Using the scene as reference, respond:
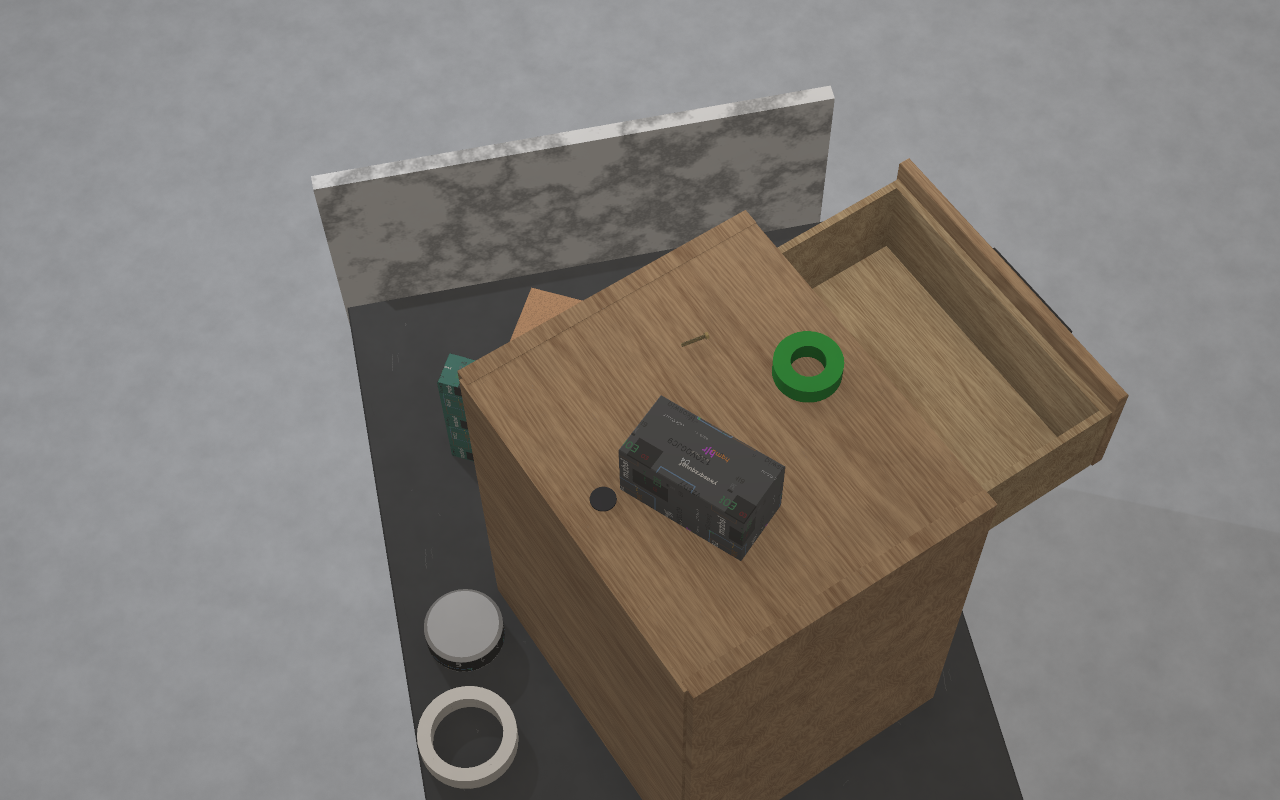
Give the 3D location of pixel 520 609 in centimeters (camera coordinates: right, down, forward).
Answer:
(-12.8, 22.4, 202.2)

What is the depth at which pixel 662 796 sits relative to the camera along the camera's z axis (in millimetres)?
1855

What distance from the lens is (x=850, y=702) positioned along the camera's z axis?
1.834 metres

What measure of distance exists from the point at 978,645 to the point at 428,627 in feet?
3.561

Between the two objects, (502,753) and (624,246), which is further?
(624,246)

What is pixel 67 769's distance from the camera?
273.7 cm

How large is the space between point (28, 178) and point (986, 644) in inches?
70.94

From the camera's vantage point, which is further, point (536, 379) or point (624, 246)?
point (624, 246)

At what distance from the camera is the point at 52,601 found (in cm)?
287.1

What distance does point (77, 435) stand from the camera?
3016 millimetres

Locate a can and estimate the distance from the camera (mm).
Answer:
(464,630), 2022 mm

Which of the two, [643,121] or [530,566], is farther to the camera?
[643,121]

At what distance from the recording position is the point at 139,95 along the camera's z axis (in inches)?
132.38

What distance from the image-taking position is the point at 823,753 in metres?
1.923

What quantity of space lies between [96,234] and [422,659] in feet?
4.816

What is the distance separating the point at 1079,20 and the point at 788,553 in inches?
82.87

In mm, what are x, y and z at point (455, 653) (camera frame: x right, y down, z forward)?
(-196, 269, 2009)

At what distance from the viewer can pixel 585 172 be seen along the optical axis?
228.2 centimetres
